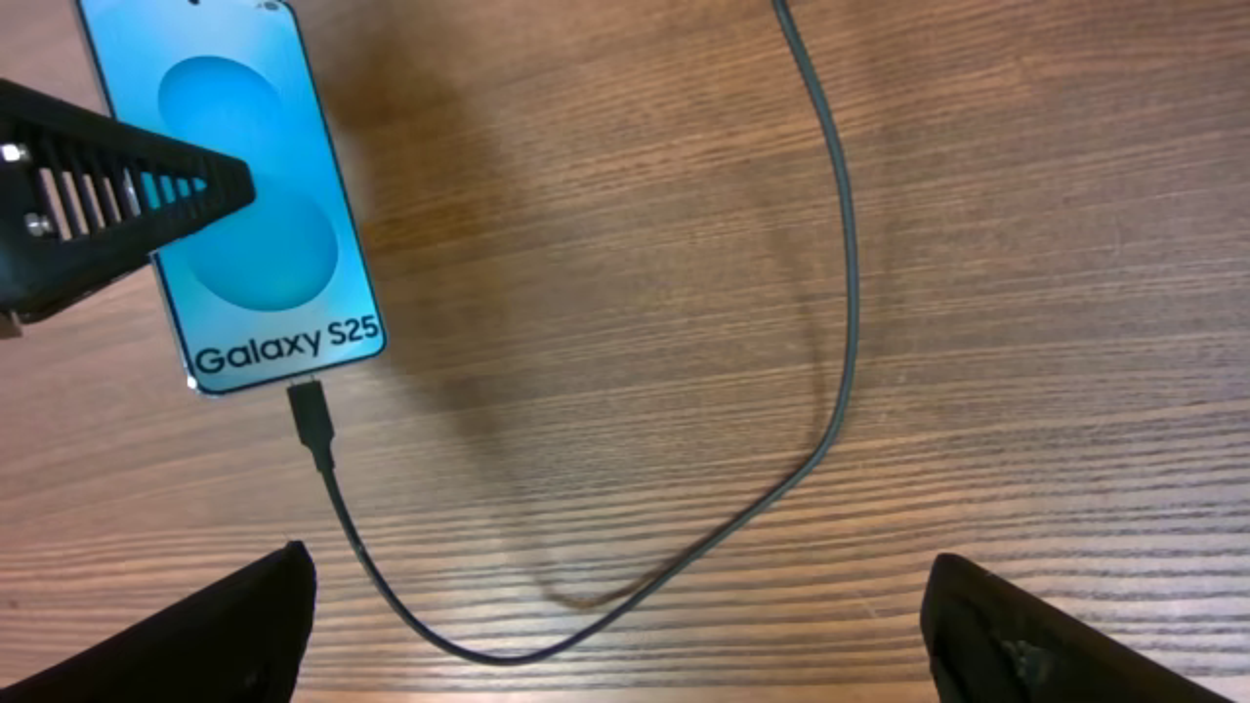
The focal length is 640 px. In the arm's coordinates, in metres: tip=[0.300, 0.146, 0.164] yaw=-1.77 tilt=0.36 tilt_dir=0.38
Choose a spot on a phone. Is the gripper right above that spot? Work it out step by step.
Phone: at (202, 61)
Going straight down, the gripper lands at: (704, 381)
Error right in the image ≈ -0.171 m
Error up in the image ≈ 0.116 m
Image right, in the arm's axes = (cos(yaw), sin(yaw)) = (cos(-1.77), sin(-1.77)) = (-0.198, -0.980)
Image up, in the arm's axes = (-sin(yaw), cos(yaw)) = (0.980, -0.198)
Move = error right * image right + error up * image up = -0.171 * (-0.198, -0.980) + 0.116 * (0.980, -0.198) = (0.148, 0.145) m
New position = tip + move = (0.300, 0.146) + (0.148, 0.145) = (0.448, 0.291) m
Distance to move = sqrt(0.148^2 + 0.145^2) = 0.207 m
Lined up (within 0.02 m)? 0.207 >= 0.02, so no
